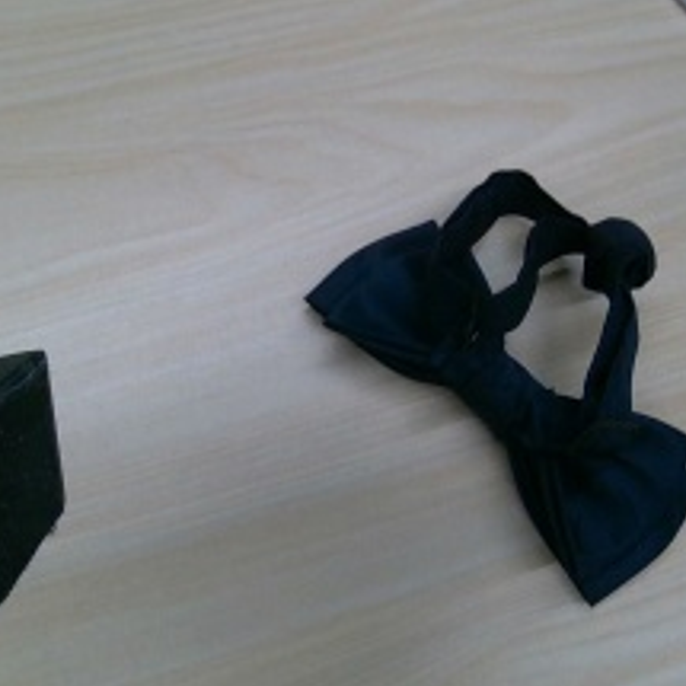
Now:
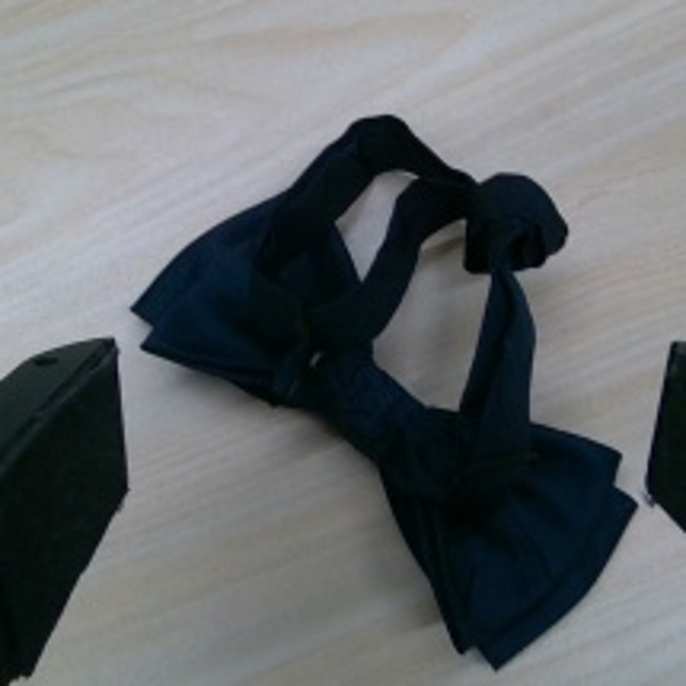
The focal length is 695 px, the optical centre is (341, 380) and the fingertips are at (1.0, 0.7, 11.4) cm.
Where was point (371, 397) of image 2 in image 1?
[506, 377]
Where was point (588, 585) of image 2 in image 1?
[664, 546]
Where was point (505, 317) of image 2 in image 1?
[622, 322]
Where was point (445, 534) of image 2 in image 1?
[562, 484]
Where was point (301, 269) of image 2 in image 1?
[445, 279]
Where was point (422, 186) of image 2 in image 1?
[547, 224]
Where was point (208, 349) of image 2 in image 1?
[377, 332]
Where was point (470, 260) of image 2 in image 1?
[588, 279]
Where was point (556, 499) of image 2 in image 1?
[645, 471]
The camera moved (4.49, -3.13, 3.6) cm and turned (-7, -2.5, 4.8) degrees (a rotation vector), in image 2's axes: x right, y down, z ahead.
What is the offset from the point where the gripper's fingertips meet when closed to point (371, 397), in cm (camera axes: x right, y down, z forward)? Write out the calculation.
Match in image 1: (506, 377)
Lens distortion: small
Corrected for the turn = (506, 377) rotated by (7, 2.5, -4.8) degrees = (536, 276)
Parallax in x = 536 − 371 = 165 px
Pixels from centre = 536 − 341 = 195 px
Depth = (focal length × move right − pixels from centre × move ahead) ÷ parallax = (695 × 4.49 − 195 × 3.6) ÷ 165 = (3120.55 − 702) ÷ 165 = 2418.55 ÷ 165 = 14.7 cm
Right of the camera = (x − centre x) × depth ÷ focal length = (371 − 341) × 14.7 ÷ 695 = 0.6 cm
Down from the camera = (y − centre y) × depth ÷ focal length = (397 − 380) × 14.7 ÷ 695 = 0.4 cm
Offset = (right, down, depth) − fingertips = (0.6, 0.4, 14.7) − (1.0, 0.7, 11.4) = (-0.4, -0.3, 3.3) cm
Between the fingers? no
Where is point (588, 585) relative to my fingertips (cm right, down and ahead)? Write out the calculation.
Match in image 1: (664, 546)
Lens distortion: small
Corrected for the turn = (664, 546) rotated by (7, 2.5, -4.8) degrees = (704, 432)
Parallax in y = 432 − 585 = -153 px
Pixels from centre = 432 − 380 = 52 px
Depth = (focal length × move down − pixels from centre × move ahead) ÷ parallax = (695 × (-3.13) − 52 × 3.6) ÷ (-153) = (-2175.35 − 187.2) ÷ (-153) = -2362.55 ÷ (-153) = 15.4 cm
Right of the camera = (x − centre x) × depth ÷ focal length = (588 − 341) × 15.4 ÷ 695 = 5.5 cm
Down from the camera = (y − centre y) × depth ÷ focal length = (585 − 380) × 15.4 ÷ 695 = 4.5 cm
Offset = (right, down, depth) − fingertips = (5.5, 4.5, 15.4) − (1.0, 0.7, 11.4) = (4.5, 3.8, 4.0) cm
Between the fingers? no
